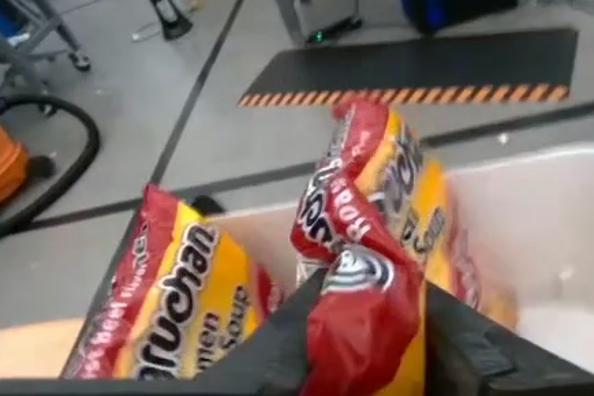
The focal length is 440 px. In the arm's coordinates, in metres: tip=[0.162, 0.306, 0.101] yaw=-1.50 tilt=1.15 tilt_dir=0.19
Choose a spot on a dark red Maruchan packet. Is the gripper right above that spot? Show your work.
Dark red Maruchan packet: pixel (362, 171)
Spot straight below the gripper: (362, 293)
Offset right in the image ≈ 0.006 m
Offset up in the image ≈ 0.014 m
Image right, in the arm's axes = (cos(yaw), sin(yaw)) = (cos(-1.50), sin(-1.50)) = (0.071, -0.997)
Image up, in the arm's axes = (-sin(yaw), cos(yaw)) = (0.997, 0.071)
Move = offset right · image right + offset up · image up = 0.006 · (0.071, -0.997) + 0.014 · (0.997, 0.071) = (0.014, -0.005) m
New position = tip + move = (0.162, 0.306) + (0.014, -0.005) = (0.176, 0.301) m
Length of the move = √(0.014² + (-0.005)²) = 0.015 m
Lined up (within 0.02 m)? 0.015 < 0.02, so yes
